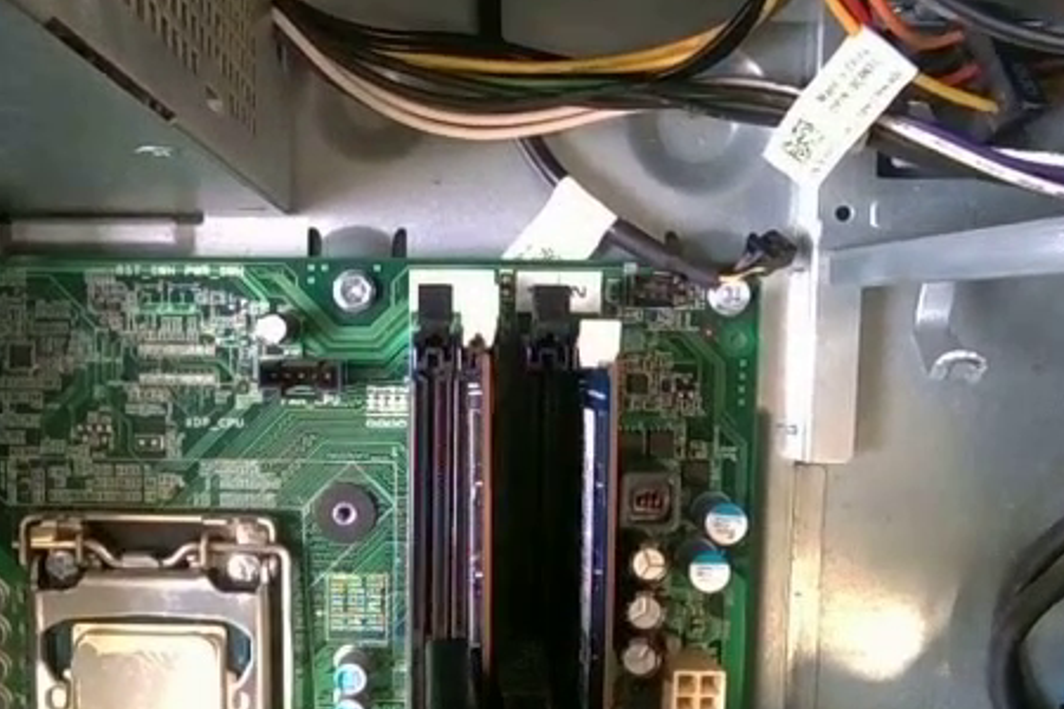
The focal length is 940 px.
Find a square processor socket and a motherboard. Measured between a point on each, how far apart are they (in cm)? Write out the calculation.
Square processor socket: pixel (150, 684), depth ≈ 18.2 cm
Motherboard: pixel (22, 530), depth ≈ 18.0 cm
Difference in the image plane ≈ 3.9 cm
Depth difference = 18.2 - 18.0 = 0.2 cm
Distance = √(difference in the image plane² + depth difference²) = √(3.9² + 0.2²) = 3.9 cm
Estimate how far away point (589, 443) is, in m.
0.160
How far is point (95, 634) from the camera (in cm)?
18.1
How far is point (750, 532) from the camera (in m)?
0.186
